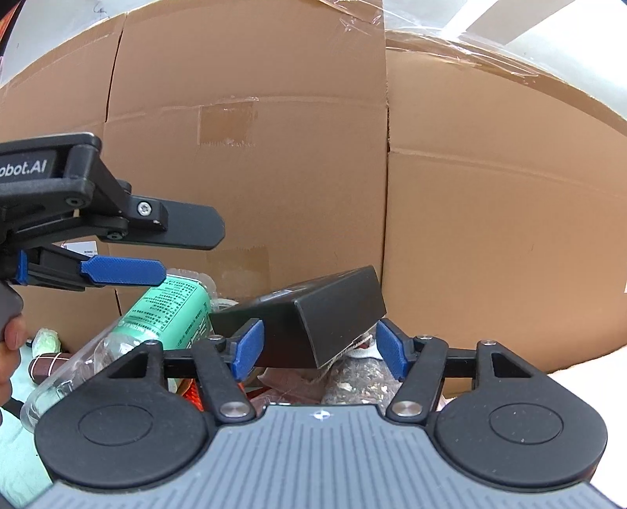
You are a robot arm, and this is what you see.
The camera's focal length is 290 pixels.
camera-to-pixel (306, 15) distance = 25 cm
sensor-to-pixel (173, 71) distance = 26 cm
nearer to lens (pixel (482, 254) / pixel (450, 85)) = pixel (450, 85)
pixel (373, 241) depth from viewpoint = 33 cm
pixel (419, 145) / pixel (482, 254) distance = 16 cm
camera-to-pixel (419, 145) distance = 30 cm
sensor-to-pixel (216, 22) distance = 25 cm
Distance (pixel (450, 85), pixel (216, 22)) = 29 cm
